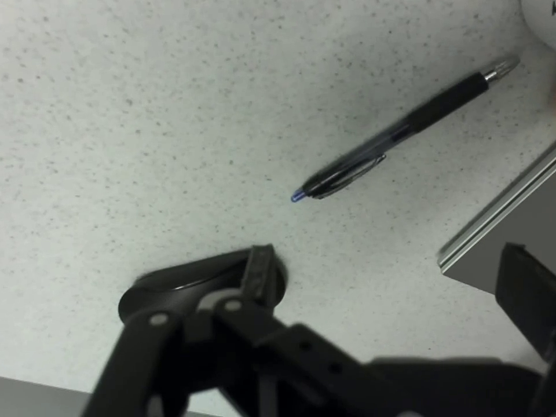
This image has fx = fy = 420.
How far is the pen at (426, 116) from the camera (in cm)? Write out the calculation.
Real size ≈ 14.4 cm
Edges: (296, 202), (518, 57)
Size in pixels = √((518 − 296)² + (202 − 57)²) = 265 px
Depth = focal length × real size / size in pixels = 420 × 14.4 / 265 = 22.8 cm
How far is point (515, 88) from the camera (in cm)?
23.2
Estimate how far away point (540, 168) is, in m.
0.256
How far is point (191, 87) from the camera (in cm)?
21.0
